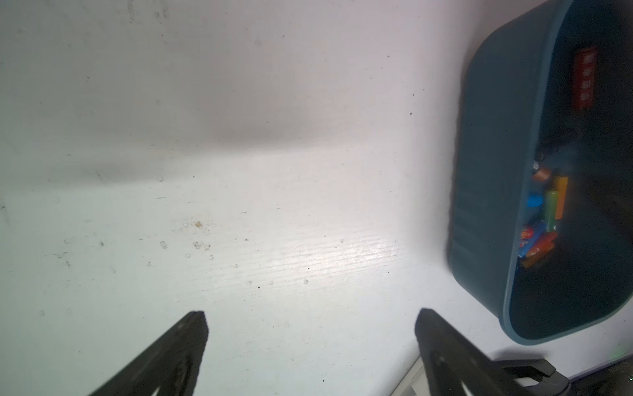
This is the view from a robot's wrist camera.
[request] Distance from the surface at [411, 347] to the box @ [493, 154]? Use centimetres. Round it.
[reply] approx. 20 cm
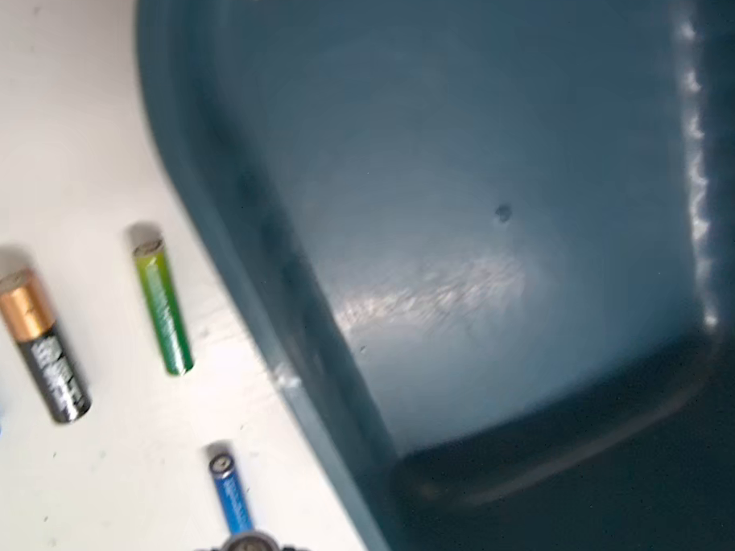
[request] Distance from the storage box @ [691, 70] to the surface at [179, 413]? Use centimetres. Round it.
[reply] approx. 20 cm
